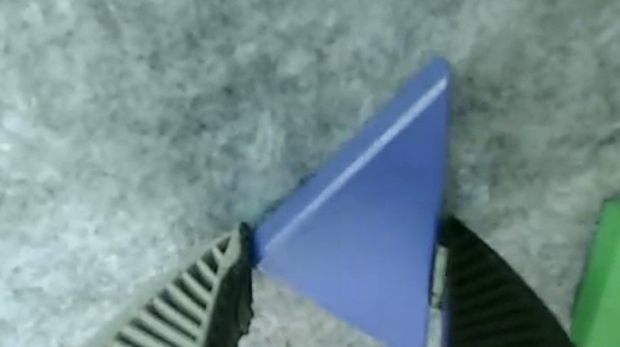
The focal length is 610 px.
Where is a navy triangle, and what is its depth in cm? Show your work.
Pixel: (365, 229)
Edge pixels: (290, 193), (440, 211)
Apparent size = sqrt((440 - 290)**2 + (211 - 193)**2) = 151 px
True size ~ 2.7 cm
Depth = focal length * true size / apparent size = 610 * 2.7 / 151 = 10.9 cm
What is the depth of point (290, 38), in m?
0.10
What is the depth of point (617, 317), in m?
0.13
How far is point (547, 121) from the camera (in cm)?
10.9
